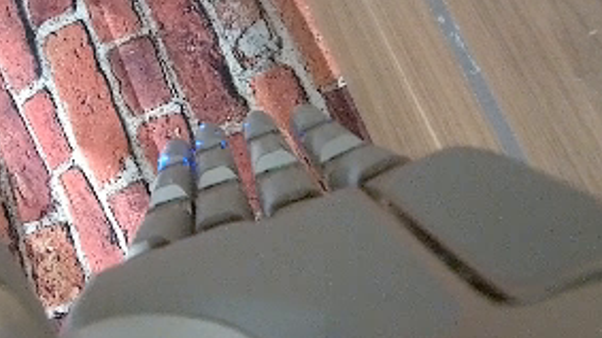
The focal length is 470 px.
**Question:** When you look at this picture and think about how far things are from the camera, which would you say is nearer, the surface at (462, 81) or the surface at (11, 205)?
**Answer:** the surface at (462, 81)

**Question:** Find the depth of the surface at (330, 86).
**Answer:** roughly 58.7 cm

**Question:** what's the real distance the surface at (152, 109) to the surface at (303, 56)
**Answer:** roughly 18.6 cm

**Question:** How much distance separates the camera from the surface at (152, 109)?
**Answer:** roughly 51.6 cm

